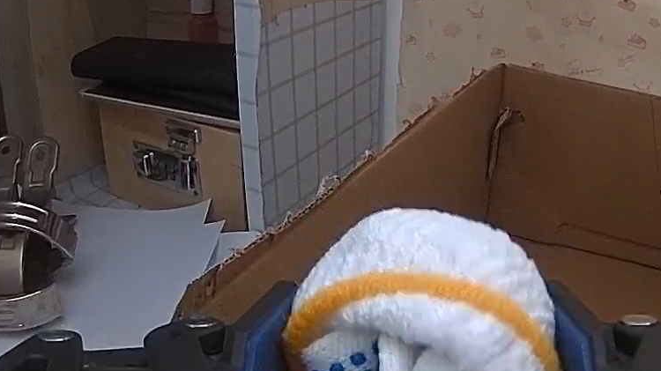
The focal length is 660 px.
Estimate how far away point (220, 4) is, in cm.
45.1
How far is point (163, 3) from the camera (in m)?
0.476
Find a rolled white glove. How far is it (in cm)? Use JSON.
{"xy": [428, 331], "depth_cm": 10.6}
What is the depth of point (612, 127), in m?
0.374
